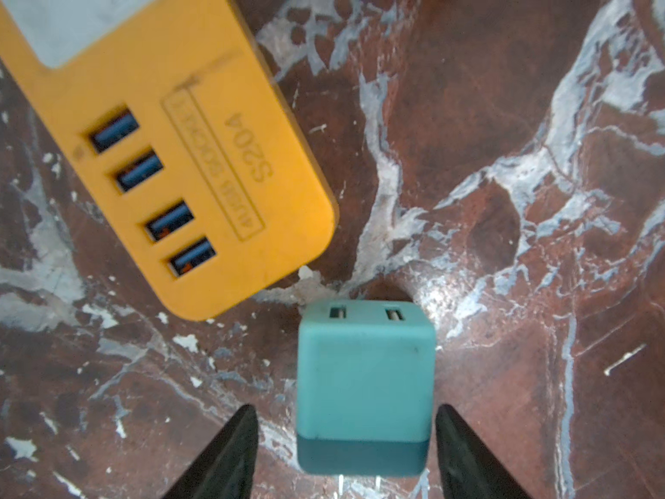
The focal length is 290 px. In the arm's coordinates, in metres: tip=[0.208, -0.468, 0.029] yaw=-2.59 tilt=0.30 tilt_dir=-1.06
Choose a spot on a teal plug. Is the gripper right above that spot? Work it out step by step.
Teal plug: pixel (364, 388)
Spot straight below the gripper: (344, 424)
Gap right in the picture ≈ 0.006 m
Gap up in the picture ≈ 0.017 m
Picture right, in the arm's axes = (cos(yaw), sin(yaw)) = (cos(-2.59), sin(-2.59)) = (-0.852, -0.524)
Picture up, in the arm's axes = (-sin(yaw), cos(yaw)) = (0.524, -0.852)
Move = gap right · picture right + gap up · picture up = 0.006 · (-0.852, -0.524) + 0.017 · (0.524, -0.852) = (0.004, -0.018) m
Target = tip + move = (0.208, -0.468) + (0.004, -0.018) = (0.212, -0.486) m
Distance to move = √(0.004² + (-0.018)²) = 0.018 m
Lined up (within 0.02 m)? 0.018 < 0.02, so yes
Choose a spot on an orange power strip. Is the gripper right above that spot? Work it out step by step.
Orange power strip: pixel (149, 147)
Spot straight below the gripper: (344, 424)
Gap right in the picture ≈ -0.045 m
Gap up in the picture ≈ 0.078 m
Picture right, in the arm's axes = (cos(yaw), sin(yaw)) = (cos(-2.59), sin(-2.59)) = (-0.852, -0.524)
Picture up, in the arm's axes = (-sin(yaw), cos(yaw)) = (0.524, -0.852)
Move = gap right · picture right + gap up · picture up = -0.045 · (-0.852, -0.524) + 0.078 · (0.524, -0.852) = (0.079, -0.043) m
Target = tip + move = (0.208, -0.468) + (0.079, -0.043) = (0.287, -0.511) m
Distance to move = √(0.079² + (-0.043)²) = 0.090 m
Lined up (within 0.02 m)? 0.090 ≥ 0.02, so no
